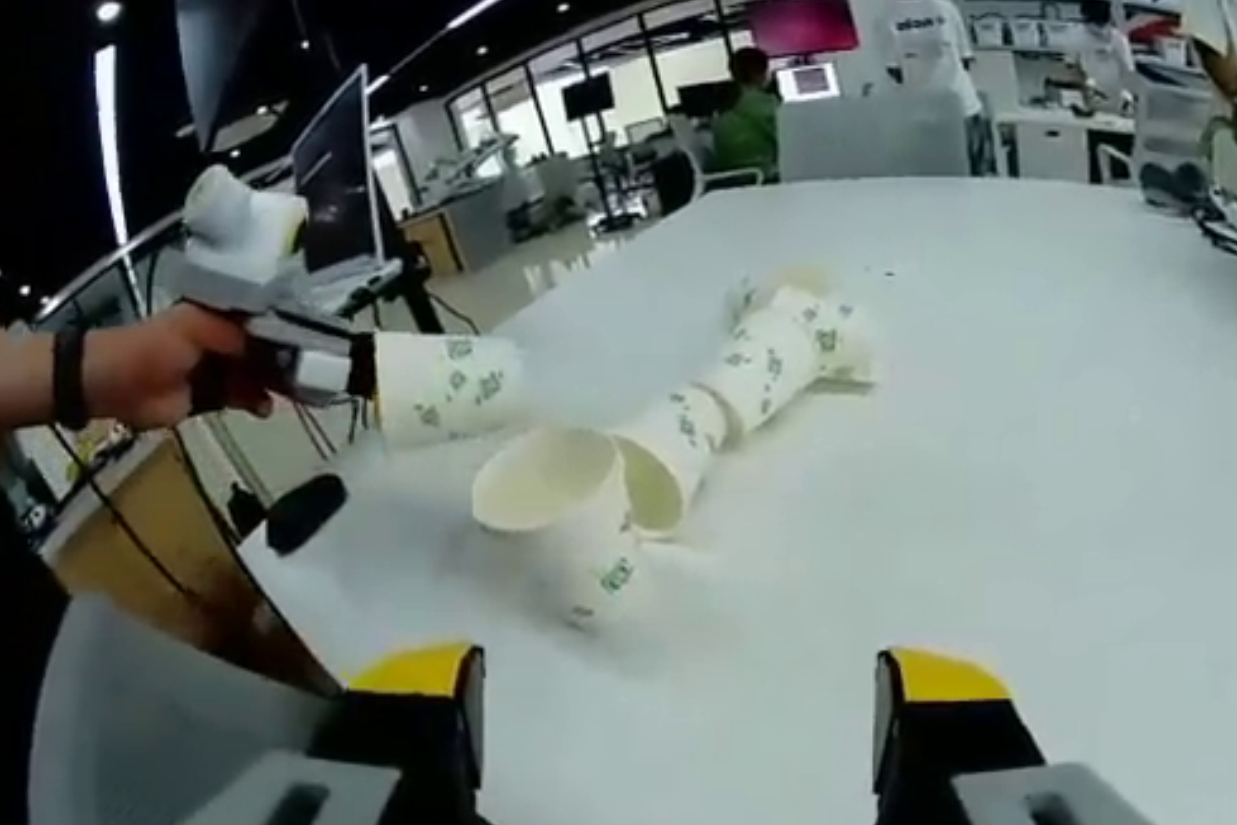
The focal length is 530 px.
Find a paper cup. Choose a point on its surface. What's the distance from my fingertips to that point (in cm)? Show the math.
Where the fingertips would meet: at (719, 615), depth ≈ 12.8 cm
Paper cup: at (552, 492), depth ≈ 25.4 cm
Ahead = object depth - fingertip depth = 25.4 - 12.8 = 12.6 cm
Right of the fingertips ≈ -7.1 cm
Down from the fingertips ≈ -0.9 cm
Distance = √(ahead² + right² + down²) = √(12.6² + (-7.1)² + (-0.9)²) = 14.5 cm
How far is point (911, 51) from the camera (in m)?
1.818
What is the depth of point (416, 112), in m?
5.175
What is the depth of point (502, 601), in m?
0.295
